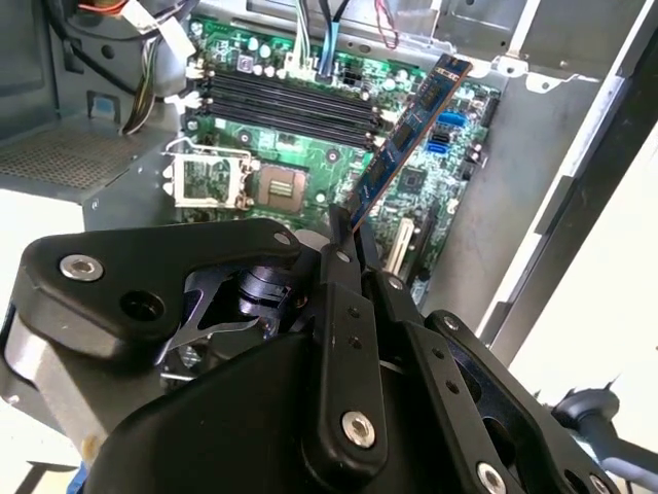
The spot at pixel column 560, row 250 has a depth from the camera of 21.0 cm.
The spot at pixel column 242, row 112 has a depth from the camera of 32.4 cm.
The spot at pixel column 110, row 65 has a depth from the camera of 32.2 cm.
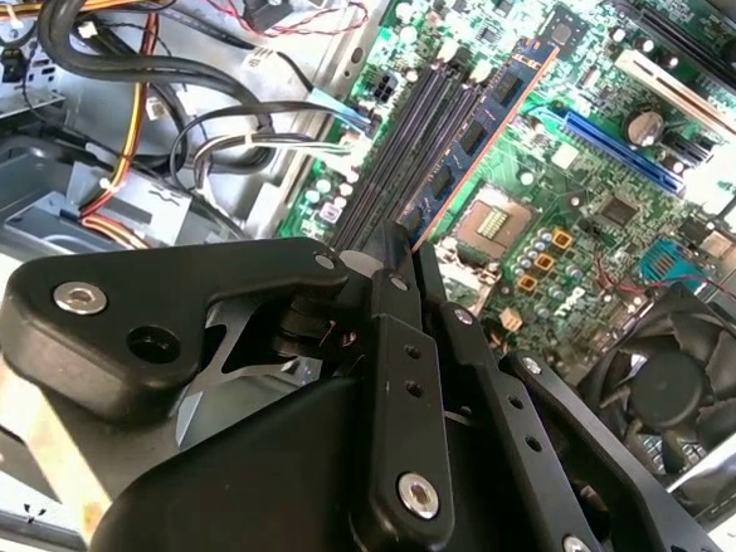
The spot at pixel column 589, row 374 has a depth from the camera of 31.6 cm.
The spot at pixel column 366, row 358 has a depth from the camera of 9.0 cm.
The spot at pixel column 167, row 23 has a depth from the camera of 27.3 cm.
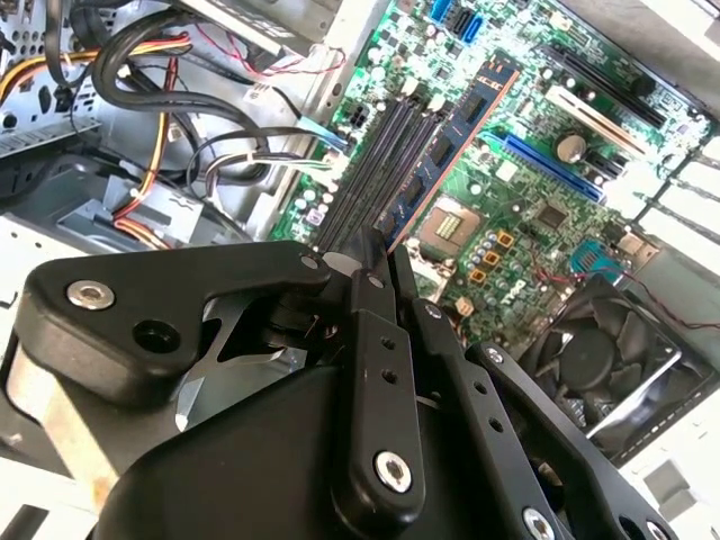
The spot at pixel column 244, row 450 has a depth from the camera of 6.2 cm.
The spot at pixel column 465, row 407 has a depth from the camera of 8.4 cm.
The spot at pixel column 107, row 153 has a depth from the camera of 28.7 cm.
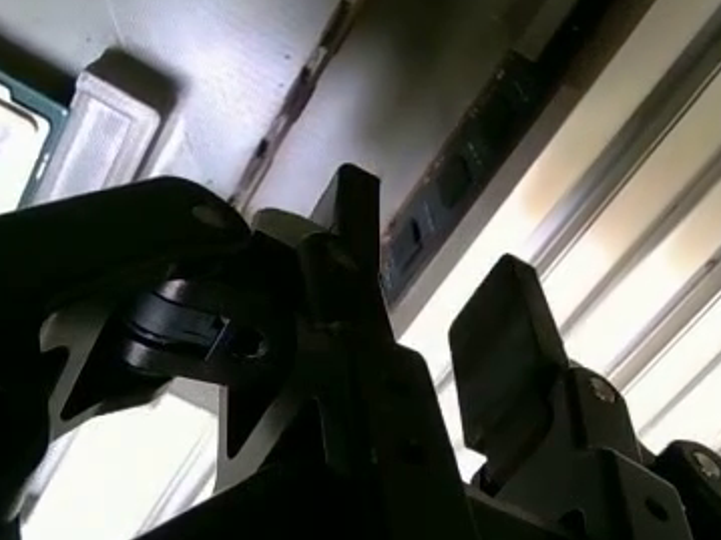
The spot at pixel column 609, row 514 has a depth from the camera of 8.7 cm.
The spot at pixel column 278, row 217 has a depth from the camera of 12.7 cm.
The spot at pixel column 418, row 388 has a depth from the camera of 9.1 cm.
